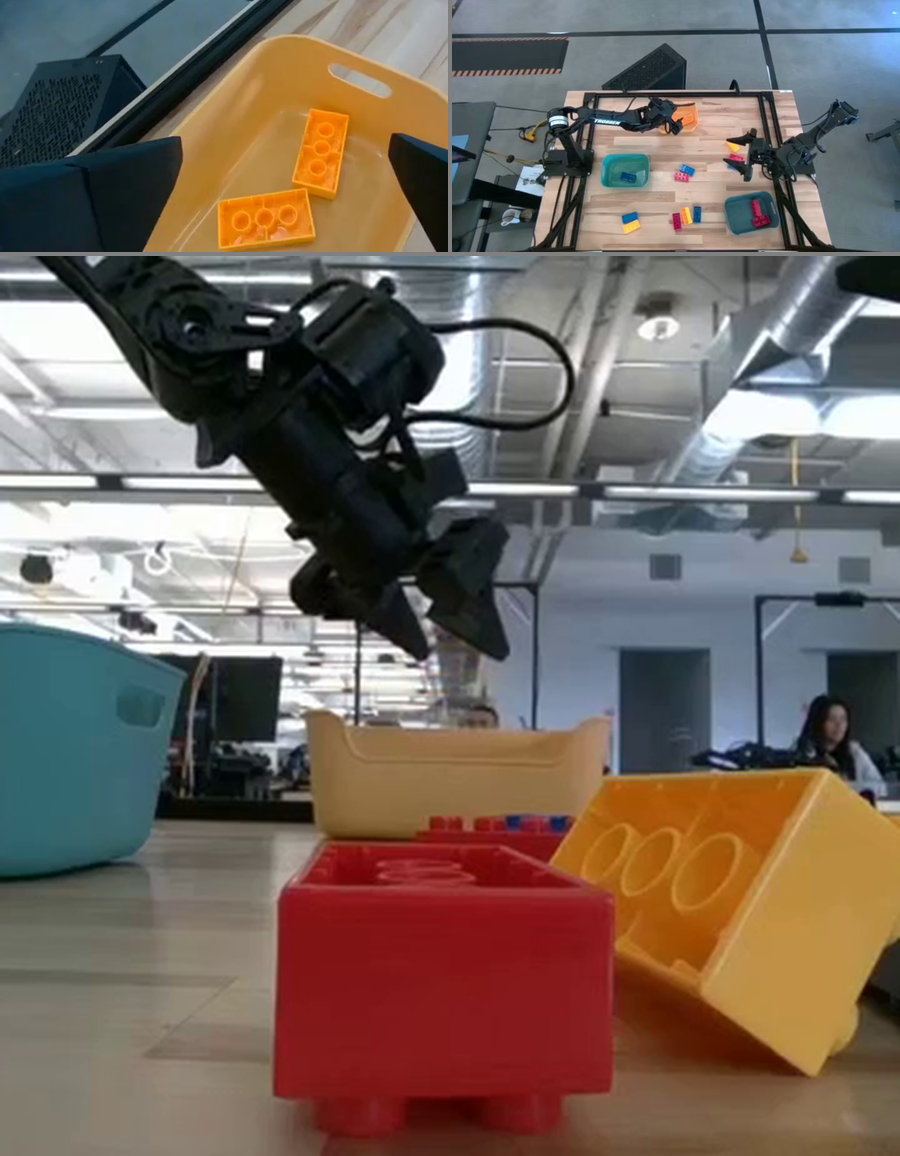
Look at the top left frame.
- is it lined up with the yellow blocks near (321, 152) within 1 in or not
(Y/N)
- N
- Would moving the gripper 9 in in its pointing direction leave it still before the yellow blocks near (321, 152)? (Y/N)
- N
